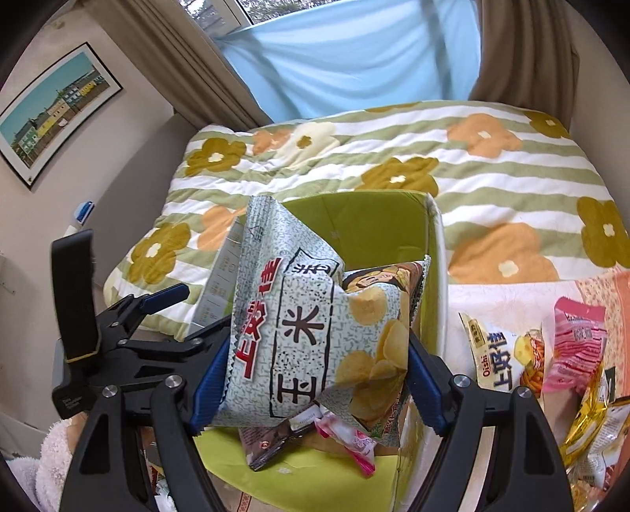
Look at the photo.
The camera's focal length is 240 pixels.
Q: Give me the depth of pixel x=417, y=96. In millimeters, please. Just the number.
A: 955
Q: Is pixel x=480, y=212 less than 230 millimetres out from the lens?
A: no
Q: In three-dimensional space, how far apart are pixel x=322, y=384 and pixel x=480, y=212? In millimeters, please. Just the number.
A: 584
